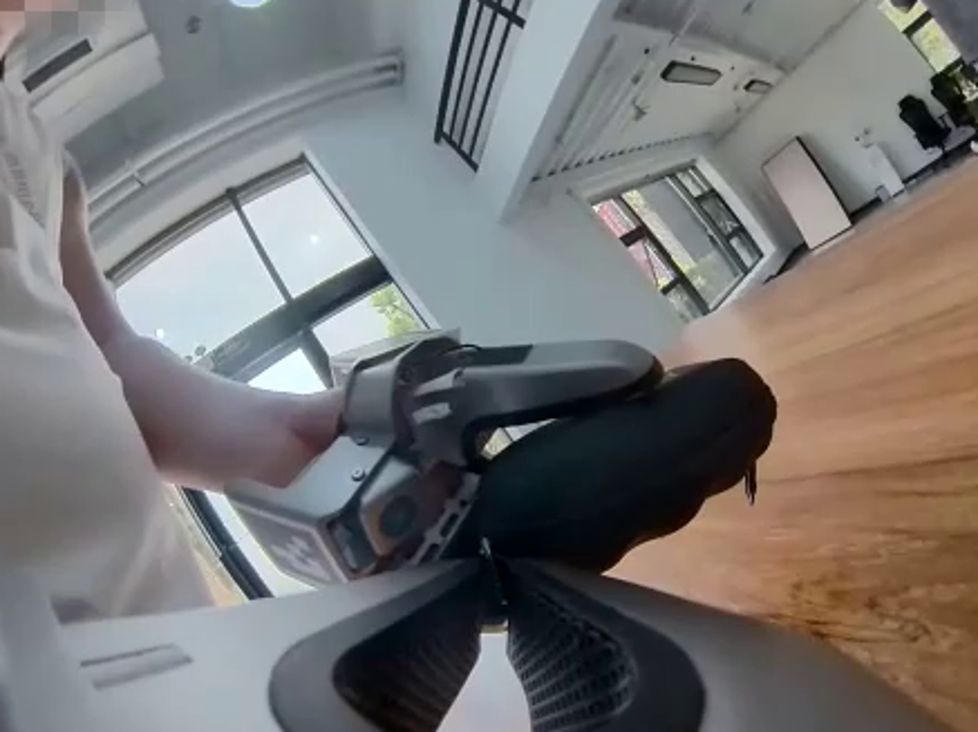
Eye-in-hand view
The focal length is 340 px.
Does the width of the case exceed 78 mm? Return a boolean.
false
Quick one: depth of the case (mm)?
approximately 98 mm
